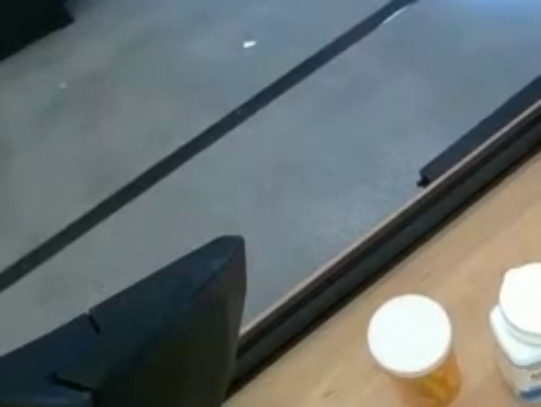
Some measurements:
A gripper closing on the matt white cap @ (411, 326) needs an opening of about 1.7 in.
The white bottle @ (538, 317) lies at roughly 12.2 in from the camera.
